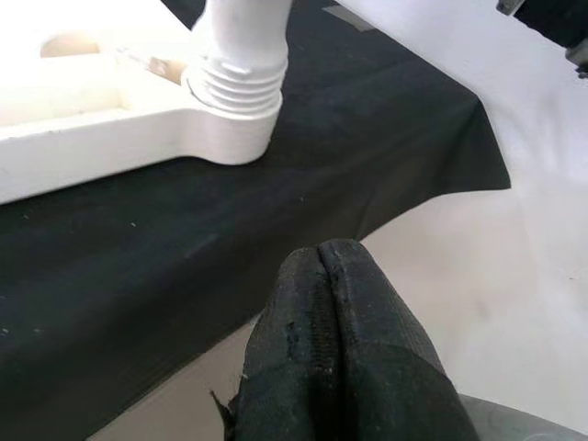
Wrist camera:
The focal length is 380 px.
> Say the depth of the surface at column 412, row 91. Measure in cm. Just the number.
35.6
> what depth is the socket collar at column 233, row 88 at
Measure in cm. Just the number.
20.5
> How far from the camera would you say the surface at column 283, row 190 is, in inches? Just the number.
9.7
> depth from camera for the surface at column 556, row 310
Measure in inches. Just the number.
17.6
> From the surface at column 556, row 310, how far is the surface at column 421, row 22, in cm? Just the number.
37.3
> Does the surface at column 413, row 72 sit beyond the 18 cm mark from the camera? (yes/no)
Yes
